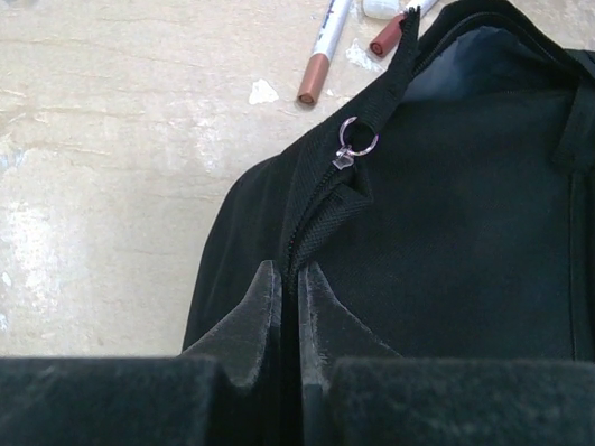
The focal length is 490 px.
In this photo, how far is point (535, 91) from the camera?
23.5cm

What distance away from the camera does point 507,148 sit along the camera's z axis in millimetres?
230

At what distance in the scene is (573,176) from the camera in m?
0.237

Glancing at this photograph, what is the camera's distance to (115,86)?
0.282 metres

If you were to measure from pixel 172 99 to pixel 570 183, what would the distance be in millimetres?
220

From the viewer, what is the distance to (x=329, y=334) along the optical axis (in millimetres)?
89

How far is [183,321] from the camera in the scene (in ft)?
0.833

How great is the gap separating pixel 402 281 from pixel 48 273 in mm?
179

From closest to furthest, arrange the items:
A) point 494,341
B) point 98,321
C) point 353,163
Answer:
1. point 353,163
2. point 494,341
3. point 98,321

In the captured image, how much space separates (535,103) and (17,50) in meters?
0.284

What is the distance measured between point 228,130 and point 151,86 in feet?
0.171

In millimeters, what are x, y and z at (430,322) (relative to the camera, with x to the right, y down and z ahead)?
(56, 42, 207)

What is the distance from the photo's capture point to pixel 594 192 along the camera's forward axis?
0.764ft

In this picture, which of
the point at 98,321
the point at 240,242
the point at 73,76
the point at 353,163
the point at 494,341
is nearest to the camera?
the point at 353,163

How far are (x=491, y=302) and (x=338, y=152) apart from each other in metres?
0.115

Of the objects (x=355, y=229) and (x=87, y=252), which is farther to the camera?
(x=87, y=252)

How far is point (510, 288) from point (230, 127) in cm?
17.4

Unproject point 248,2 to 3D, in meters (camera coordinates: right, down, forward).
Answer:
(-0.032, -0.141, 0.310)

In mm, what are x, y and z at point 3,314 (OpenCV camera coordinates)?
(-148, 46, 242)

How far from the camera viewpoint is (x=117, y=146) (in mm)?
273

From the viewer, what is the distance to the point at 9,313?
243mm

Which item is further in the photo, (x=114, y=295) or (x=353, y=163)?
(x=114, y=295)

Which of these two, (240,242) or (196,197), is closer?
(240,242)
